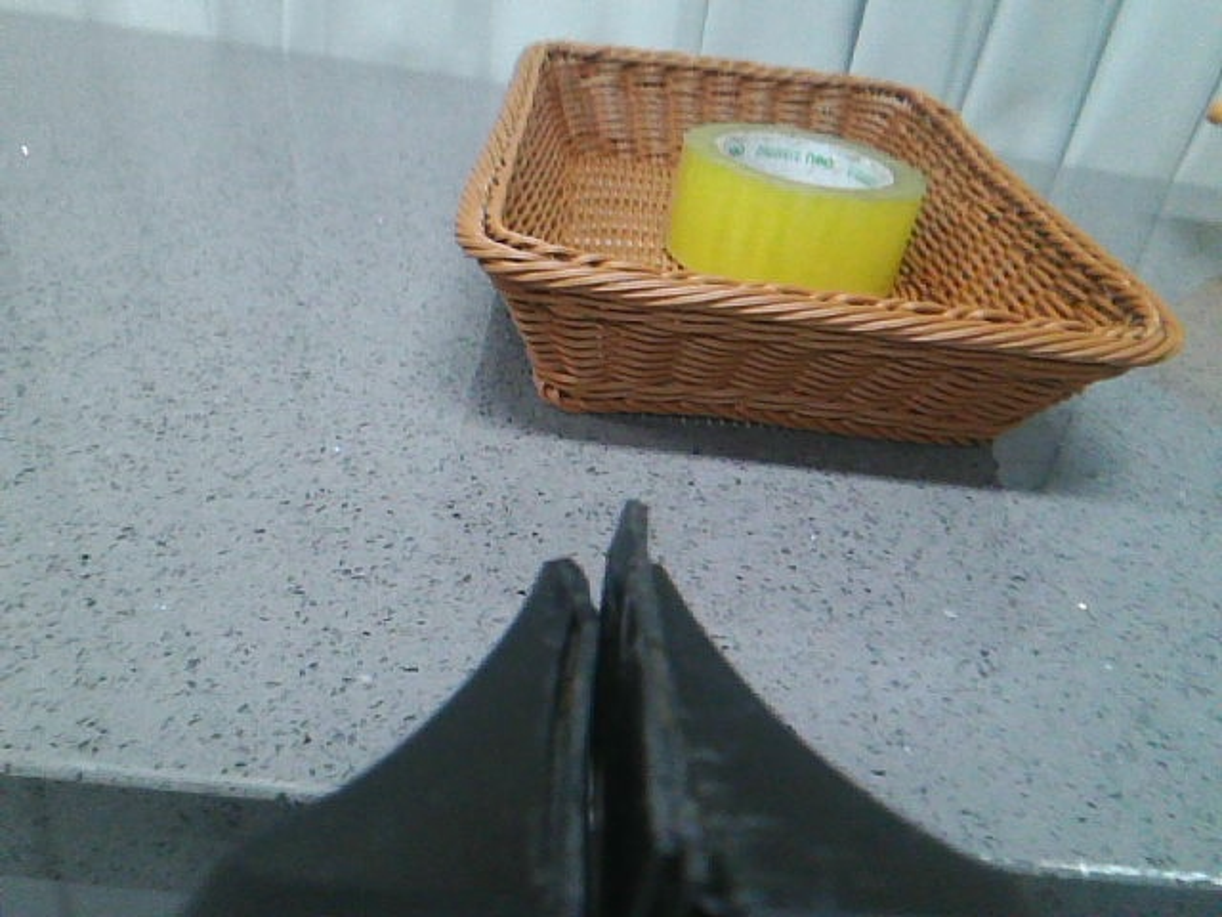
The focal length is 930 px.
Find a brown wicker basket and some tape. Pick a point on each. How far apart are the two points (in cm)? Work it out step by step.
Brown wicker basket: at (804, 371), depth ≈ 31.5 cm
Tape: at (774, 205), depth ≈ 38.8 cm
Offset in the image plane ≈ 7.2 cm
Depth offset = 38.8 - 31.5 = 7.3 cm
Distance = √(offset in the image plane² + depth offset²) = √(7.2² + 7.3²) = 10.3 cm
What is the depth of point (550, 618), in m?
0.10
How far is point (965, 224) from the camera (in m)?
0.44
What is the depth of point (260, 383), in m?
0.33
